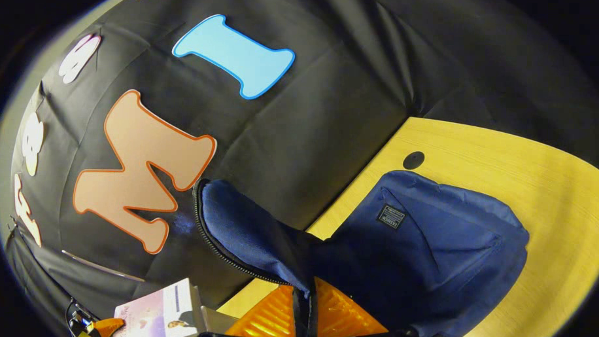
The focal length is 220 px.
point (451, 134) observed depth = 0.358 m
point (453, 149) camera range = 0.332 m
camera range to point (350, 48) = 0.415 m
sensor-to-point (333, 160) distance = 0.497 m
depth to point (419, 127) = 0.461 m
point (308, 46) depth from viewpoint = 0.404 m
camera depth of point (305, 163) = 0.479 m
